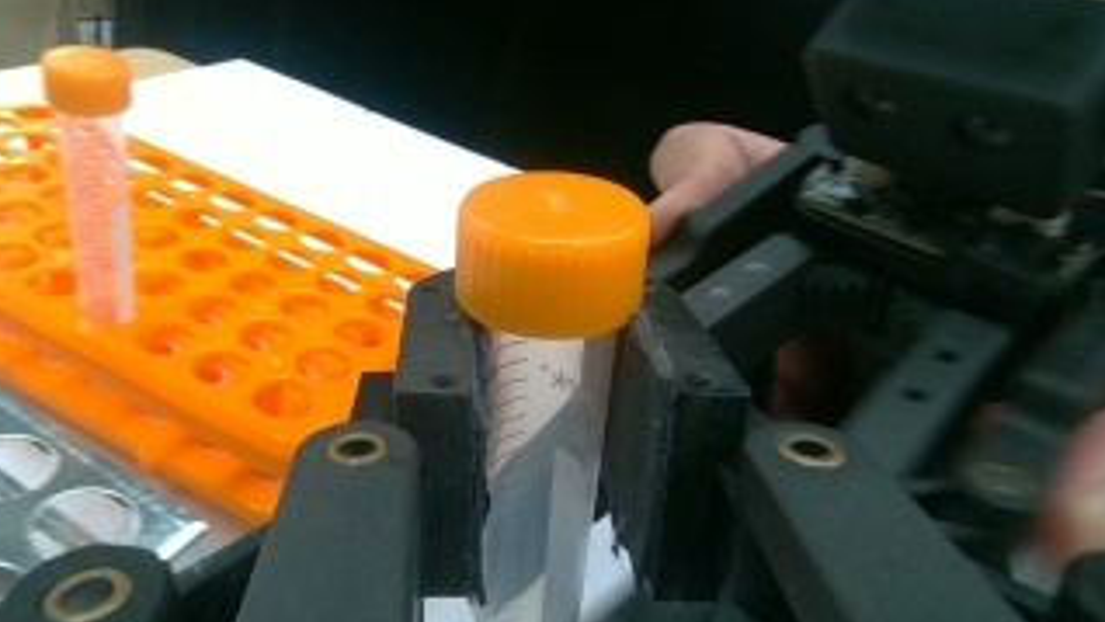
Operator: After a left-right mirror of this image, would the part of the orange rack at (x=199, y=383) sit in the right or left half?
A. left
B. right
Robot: B.
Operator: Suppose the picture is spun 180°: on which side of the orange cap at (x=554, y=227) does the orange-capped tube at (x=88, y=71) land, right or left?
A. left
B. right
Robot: B.
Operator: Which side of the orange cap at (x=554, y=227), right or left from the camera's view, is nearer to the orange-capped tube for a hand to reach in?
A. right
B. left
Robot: B.
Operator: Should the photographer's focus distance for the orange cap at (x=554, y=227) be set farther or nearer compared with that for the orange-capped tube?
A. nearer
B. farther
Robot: A.
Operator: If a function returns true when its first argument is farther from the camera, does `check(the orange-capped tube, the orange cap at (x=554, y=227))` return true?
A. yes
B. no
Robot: A.
